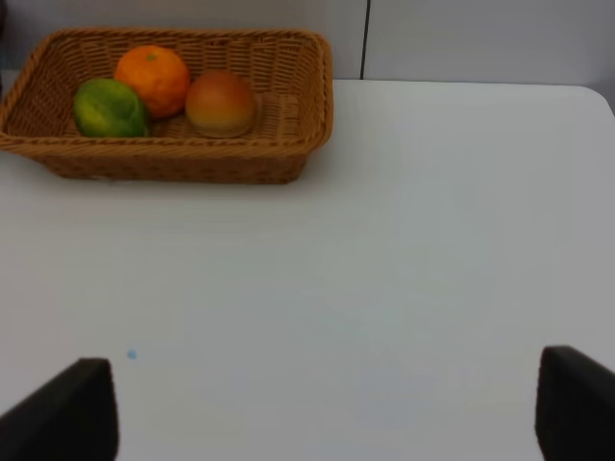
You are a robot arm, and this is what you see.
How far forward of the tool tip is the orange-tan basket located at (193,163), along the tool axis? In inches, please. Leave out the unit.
15.8

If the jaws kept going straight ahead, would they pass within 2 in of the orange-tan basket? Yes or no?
No

